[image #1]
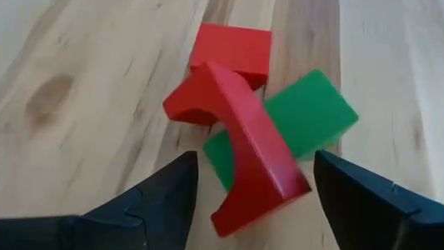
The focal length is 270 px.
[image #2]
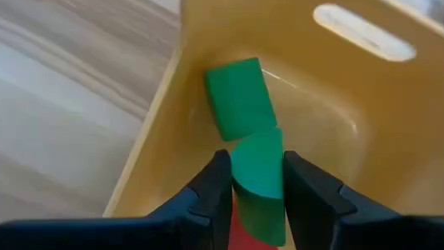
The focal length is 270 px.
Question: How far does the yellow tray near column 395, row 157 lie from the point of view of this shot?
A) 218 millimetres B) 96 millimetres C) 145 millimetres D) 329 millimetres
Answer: C)

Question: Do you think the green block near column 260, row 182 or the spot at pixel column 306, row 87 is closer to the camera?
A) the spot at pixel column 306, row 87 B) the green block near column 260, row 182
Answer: B)

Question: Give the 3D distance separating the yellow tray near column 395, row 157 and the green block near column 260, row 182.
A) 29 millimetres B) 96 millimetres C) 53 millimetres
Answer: B)

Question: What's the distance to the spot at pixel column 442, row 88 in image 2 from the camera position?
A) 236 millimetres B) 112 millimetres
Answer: B)

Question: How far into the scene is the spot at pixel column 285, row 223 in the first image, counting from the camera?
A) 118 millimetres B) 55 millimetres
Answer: A)

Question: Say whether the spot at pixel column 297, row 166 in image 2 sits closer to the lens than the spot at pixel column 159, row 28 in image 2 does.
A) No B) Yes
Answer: B)

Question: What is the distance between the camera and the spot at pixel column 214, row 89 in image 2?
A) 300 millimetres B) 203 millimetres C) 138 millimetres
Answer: C)

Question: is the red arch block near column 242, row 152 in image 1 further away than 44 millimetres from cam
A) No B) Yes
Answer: B)

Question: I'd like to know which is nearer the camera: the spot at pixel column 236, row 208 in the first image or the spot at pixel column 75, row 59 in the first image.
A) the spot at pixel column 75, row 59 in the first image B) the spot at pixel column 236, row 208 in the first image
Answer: B)

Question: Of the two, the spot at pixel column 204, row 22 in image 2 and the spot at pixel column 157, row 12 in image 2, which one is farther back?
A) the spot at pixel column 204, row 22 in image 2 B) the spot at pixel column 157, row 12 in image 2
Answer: B)

